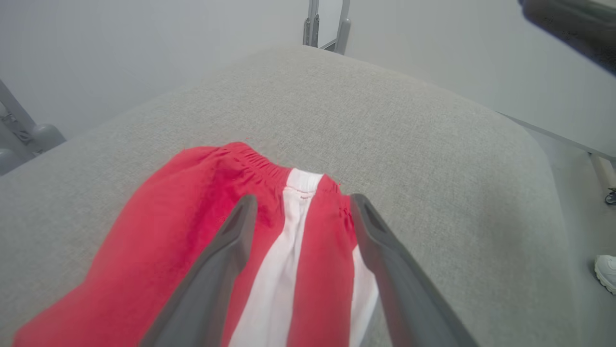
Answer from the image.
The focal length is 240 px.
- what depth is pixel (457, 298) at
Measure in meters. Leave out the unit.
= 0.149
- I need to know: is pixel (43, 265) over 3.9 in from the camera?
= Yes
